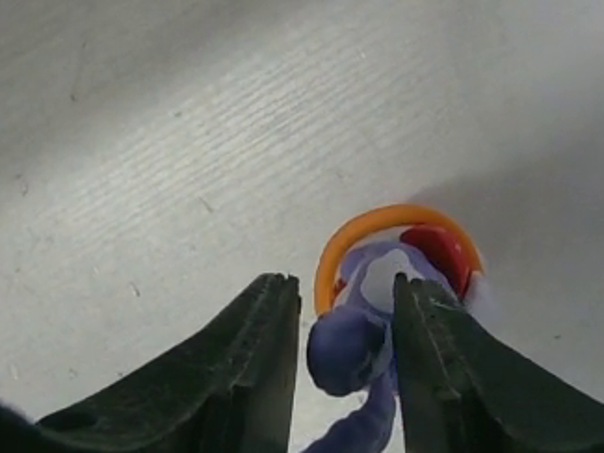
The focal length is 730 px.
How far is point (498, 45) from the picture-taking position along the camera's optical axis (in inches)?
8.90

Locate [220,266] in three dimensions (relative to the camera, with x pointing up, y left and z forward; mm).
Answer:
(-13, 27, 250)

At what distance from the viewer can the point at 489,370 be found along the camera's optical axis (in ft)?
0.301

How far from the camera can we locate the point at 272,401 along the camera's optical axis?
0.362ft

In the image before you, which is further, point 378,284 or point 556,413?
point 378,284

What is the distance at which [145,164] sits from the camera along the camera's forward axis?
249mm

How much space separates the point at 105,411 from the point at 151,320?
180mm

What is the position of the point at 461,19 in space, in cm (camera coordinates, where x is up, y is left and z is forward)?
(6.6, -5.1, 22.7)

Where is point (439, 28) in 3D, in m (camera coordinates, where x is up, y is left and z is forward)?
(0.063, -0.044, 0.228)

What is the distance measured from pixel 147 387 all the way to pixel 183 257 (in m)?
0.165

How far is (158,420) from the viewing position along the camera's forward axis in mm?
76

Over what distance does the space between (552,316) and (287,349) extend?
0.133m

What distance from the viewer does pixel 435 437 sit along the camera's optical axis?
8.8 centimetres

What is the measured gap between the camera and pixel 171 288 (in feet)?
0.831

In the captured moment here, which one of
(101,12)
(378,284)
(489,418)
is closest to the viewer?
(489,418)

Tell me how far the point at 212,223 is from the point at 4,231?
7.4 cm

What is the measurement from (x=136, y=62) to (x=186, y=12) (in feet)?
0.078

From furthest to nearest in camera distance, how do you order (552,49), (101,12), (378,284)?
(101,12) > (552,49) > (378,284)

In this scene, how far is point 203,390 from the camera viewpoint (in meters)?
0.086

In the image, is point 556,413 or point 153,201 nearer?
point 556,413

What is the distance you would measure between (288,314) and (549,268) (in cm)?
12.8

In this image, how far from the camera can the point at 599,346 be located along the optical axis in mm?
233
